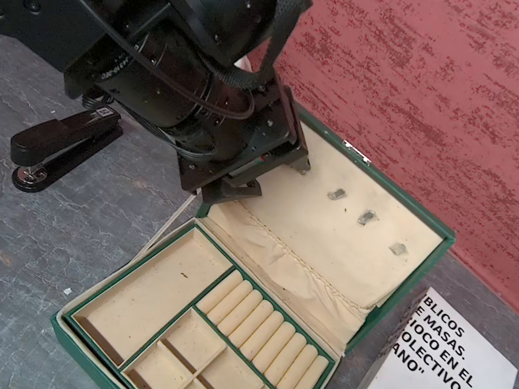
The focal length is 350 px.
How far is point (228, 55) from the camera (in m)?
0.191
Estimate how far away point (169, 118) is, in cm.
21.8
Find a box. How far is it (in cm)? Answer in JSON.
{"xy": [222, 325], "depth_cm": 36.3}
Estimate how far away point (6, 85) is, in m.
0.482
